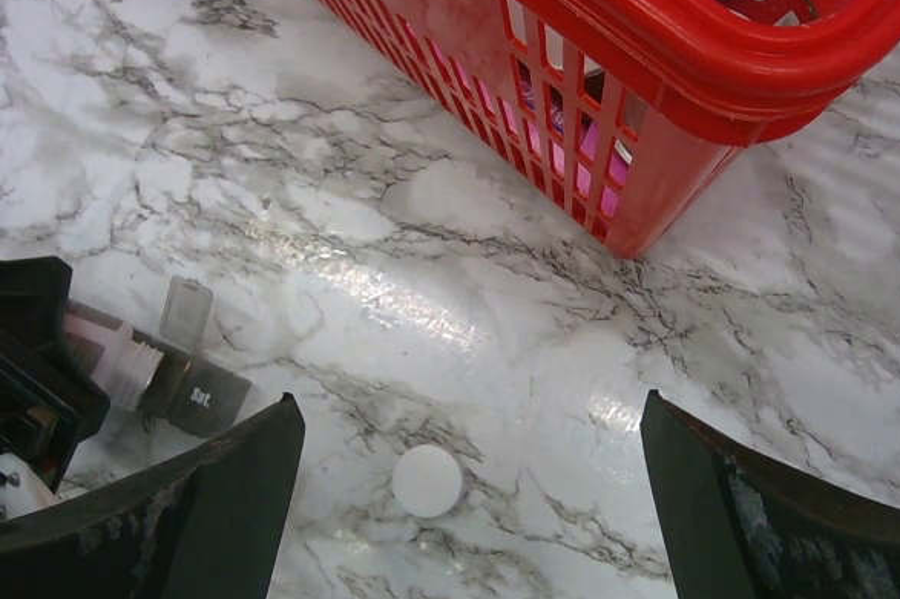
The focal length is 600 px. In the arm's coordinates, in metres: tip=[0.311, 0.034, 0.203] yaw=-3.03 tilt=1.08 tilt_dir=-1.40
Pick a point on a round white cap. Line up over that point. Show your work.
Round white cap: at (427, 478)
Going straight down, the gripper lands at: (521, 441)
Offset right in the picture ≈ -0.051 m
Offset up in the picture ≈ -0.019 m
Picture right, in the arm's axes = (cos(yaw), sin(yaw)) = (cos(-3.03), sin(-3.03)) = (-0.994, -0.111)
Picture up, in the arm's axes = (-sin(yaw), cos(yaw)) = (0.111, -0.994)
Move = offset right · picture right + offset up · picture up = -0.051 · (-0.994, -0.111) + (-0.019) · (0.111, -0.994) = (0.049, 0.025) m
New position = tip + move = (0.311, 0.034) + (0.049, 0.025) = (0.360, 0.059) m
Length of the move = √(0.049² + 0.025²) = 0.055 m
Lined up before moving (within 0.02 m)? 0.055 ≥ 0.02, so no
